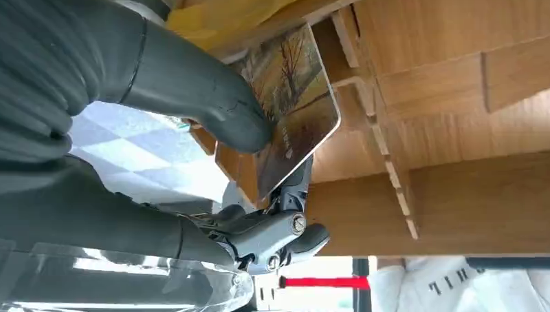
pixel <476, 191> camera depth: 8.5 inches.
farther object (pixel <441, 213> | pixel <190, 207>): Pixel <190, 207>.
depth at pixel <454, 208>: 8.6 inches.
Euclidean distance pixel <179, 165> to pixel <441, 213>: 92.1 inches.
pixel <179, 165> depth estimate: 93.9 inches.
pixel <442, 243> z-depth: 8.3 inches.
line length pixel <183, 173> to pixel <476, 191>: 98.6 inches.
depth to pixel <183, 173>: 100.0 inches.
